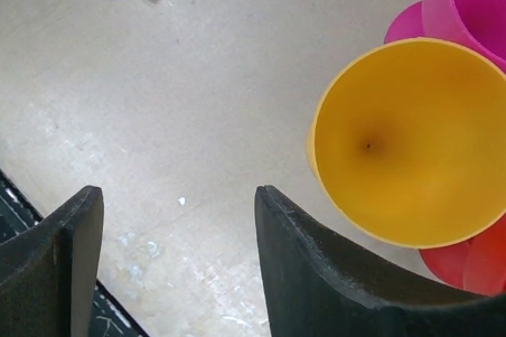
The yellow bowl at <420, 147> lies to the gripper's right.
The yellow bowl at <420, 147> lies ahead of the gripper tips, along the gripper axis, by 8 cm.
